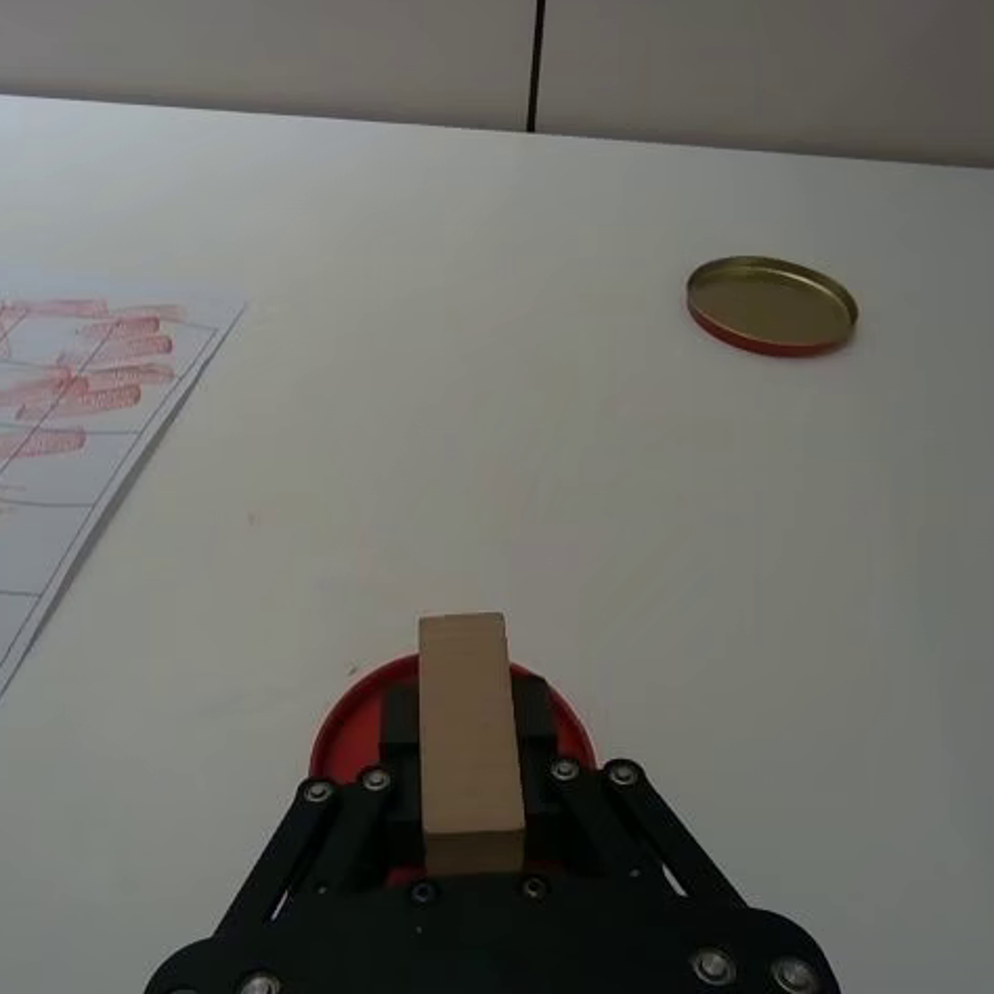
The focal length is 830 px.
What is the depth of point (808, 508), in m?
0.251
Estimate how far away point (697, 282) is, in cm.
33.0
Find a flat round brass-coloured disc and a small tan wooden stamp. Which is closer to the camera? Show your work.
Flat round brass-coloured disc: pixel (772, 303), depth ≈ 32.4 cm
Small tan wooden stamp: pixel (468, 690), depth ≈ 15.8 cm
Compare the depths: 15.8 < 32.4
Closer: small tan wooden stamp
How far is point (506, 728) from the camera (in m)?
0.154
